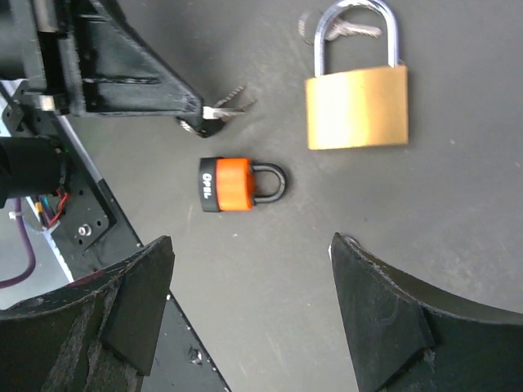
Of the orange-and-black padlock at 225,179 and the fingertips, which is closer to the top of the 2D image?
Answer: the orange-and-black padlock at 225,179
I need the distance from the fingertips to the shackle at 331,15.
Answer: roughly 173 millimetres
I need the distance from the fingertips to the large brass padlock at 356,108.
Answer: roughly 123 millimetres
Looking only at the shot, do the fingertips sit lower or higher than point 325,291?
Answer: higher
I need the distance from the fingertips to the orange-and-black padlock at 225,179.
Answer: roughly 116 millimetres
